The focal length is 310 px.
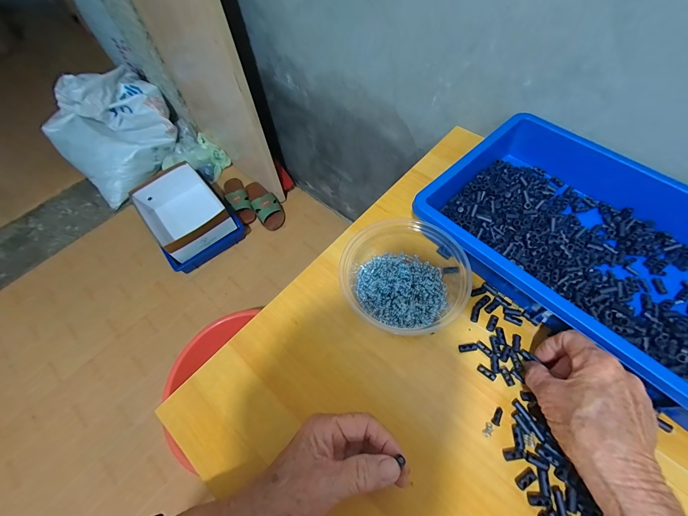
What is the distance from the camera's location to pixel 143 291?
93.4 cm

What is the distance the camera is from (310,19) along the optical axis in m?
0.582

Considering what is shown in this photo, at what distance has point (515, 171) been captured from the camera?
0.447m

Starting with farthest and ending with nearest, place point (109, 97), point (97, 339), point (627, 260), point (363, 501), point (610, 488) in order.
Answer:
point (109, 97) → point (97, 339) → point (627, 260) → point (363, 501) → point (610, 488)

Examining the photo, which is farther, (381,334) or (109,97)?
(109,97)

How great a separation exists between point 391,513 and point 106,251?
3.834 ft

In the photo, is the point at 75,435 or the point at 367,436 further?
the point at 75,435

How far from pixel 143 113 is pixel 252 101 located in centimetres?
57.8

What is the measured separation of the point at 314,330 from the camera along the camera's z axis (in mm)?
357

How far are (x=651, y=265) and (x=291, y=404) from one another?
1.489 ft

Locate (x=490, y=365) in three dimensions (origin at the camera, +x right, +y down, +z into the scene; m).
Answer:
(0.156, 0.114, 0.324)

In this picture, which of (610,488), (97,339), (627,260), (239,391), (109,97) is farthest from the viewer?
(109,97)

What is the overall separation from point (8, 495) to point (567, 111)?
4.312 ft

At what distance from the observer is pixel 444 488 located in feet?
0.901

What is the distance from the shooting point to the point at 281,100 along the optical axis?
2.798ft

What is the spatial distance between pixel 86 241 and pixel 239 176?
1.836ft

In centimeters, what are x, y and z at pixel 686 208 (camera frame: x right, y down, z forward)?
(41.5, -6.0, 37.0)

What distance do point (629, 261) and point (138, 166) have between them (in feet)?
4.480

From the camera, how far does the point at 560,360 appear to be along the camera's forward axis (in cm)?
30.1

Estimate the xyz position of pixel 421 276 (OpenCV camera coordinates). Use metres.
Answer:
(0.093, 0.022, 0.364)

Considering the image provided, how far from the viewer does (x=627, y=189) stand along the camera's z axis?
15.95 inches

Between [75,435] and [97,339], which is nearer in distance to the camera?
[75,435]

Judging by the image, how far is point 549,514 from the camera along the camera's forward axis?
0.260m
